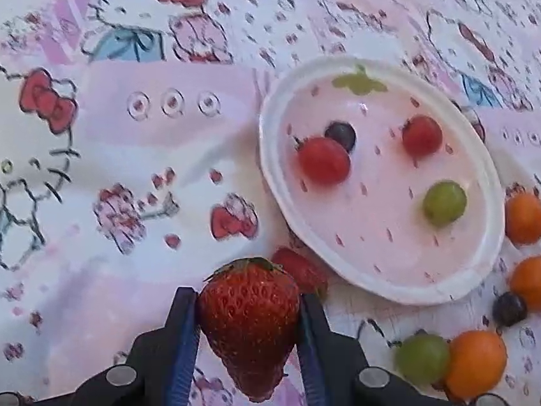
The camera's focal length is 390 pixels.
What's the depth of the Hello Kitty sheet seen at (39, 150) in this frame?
The Hello Kitty sheet seen at (39, 150) sits about 21.0 cm away.
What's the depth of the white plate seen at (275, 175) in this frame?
The white plate seen at (275, 175) sits about 22.8 cm away.
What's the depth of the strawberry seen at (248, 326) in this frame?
The strawberry seen at (248, 326) sits about 10.7 cm away.
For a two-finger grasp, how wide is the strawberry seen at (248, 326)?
Around 3.1 cm, I'd say.
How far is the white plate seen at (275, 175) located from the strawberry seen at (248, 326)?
roughly 13.2 cm
